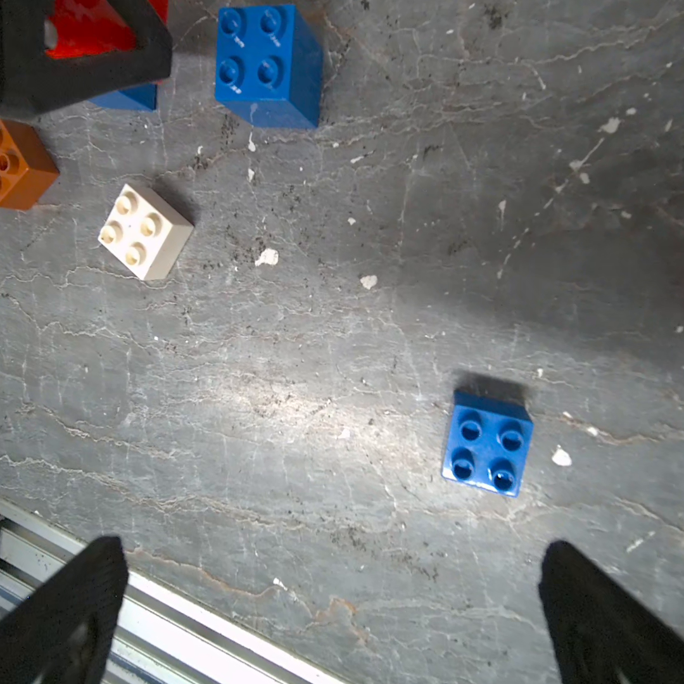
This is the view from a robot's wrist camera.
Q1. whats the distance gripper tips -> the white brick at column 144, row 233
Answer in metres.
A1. 0.167 m.

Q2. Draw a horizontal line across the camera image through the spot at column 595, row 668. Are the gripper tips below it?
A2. No.

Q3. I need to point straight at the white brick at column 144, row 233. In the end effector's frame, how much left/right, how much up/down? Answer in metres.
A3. 0.094 m left, then 0.030 m up.

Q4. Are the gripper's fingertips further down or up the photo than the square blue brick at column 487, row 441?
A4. Down.

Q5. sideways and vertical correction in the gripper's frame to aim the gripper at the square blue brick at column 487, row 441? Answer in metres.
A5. 0.060 m right, then 0.034 m down.

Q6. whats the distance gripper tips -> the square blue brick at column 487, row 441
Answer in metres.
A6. 0.101 m.

